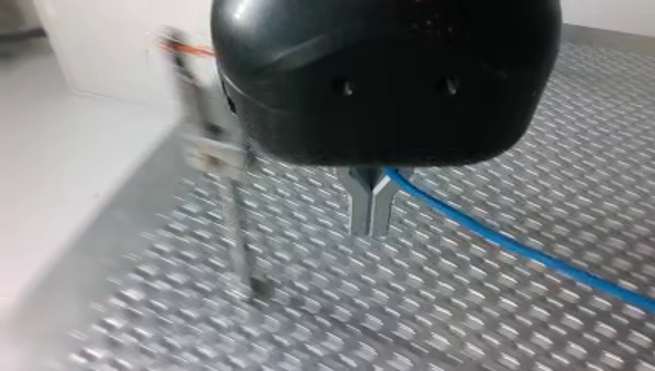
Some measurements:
(1) So which is further, pixel (490, 283) or pixel (84, 23)?
A: pixel (490, 283)
B: pixel (84, 23)
Solution: B
(2) If you stretched a string from pixel (42, 64) straight to pixel (153, 294), how long would it be?
A: 296.2 centimeters
B: 191.5 centimeters
Solution: B
(3) Which is at a greater distance from the camera, pixel (244, 54) or pixel (73, 158)?
A: pixel (244, 54)
B: pixel (73, 158)
Solution: B
(4) Please tell me the depth of pixel (153, 294) as seen from the camera.
A: 30.1 centimeters
B: 15.0 centimeters
C: 21.2 centimeters
Solution: A
(5) distance camera pixel (357, 350)
A: 50.1 centimeters
B: 28.0 centimeters
Solution: B
(6) What's the camera's distance to pixel (42, 64)?
A: 123.4 centimeters
B: 182.6 centimeters
C: 270.3 centimeters
D: 399.9 centimeters
Solution: B
